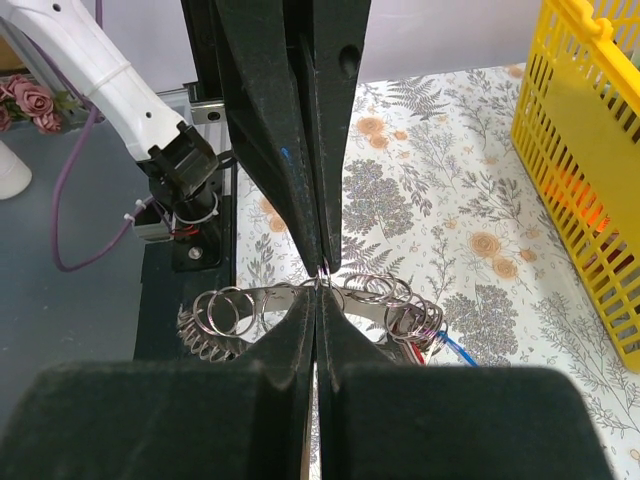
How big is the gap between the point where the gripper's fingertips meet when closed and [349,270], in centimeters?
37.2

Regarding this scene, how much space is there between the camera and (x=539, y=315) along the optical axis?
466 millimetres

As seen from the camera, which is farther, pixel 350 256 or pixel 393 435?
pixel 350 256

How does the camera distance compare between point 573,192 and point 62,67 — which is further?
point 573,192

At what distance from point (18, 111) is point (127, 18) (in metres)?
0.279

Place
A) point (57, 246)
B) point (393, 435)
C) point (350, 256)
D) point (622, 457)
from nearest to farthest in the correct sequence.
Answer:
point (393, 435), point (622, 457), point (350, 256), point (57, 246)

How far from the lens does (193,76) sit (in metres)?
0.745

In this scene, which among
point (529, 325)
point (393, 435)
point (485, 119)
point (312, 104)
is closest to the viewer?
point (393, 435)

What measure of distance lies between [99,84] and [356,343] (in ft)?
1.426

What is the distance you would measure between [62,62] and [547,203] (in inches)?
23.66

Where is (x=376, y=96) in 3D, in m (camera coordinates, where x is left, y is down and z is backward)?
(-0.101, -0.267, -0.708)

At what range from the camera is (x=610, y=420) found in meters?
0.400

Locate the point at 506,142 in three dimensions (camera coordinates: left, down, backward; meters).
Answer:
(-0.296, -0.162, -0.622)

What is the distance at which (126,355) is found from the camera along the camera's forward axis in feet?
1.572

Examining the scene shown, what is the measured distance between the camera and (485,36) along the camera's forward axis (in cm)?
74.2

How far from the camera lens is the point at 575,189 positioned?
0.460 m

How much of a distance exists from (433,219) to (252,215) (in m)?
0.261

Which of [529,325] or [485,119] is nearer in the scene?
[529,325]

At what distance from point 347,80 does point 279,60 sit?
0.084 ft

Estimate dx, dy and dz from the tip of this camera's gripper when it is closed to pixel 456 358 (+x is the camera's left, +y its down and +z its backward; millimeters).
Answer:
(-156, 111, -297)

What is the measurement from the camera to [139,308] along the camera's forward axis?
51.3cm

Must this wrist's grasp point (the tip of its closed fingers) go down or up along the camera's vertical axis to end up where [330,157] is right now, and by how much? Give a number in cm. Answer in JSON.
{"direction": "up", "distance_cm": 5.1}

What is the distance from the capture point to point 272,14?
120 millimetres

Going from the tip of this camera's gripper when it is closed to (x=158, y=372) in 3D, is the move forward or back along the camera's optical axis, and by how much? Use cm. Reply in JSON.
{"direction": "back", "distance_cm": 11.5}

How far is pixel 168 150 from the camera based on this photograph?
456 millimetres

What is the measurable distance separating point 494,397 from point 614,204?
1.512 ft

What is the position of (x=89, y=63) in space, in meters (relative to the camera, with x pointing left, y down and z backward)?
(0.234, -0.183, -0.393)
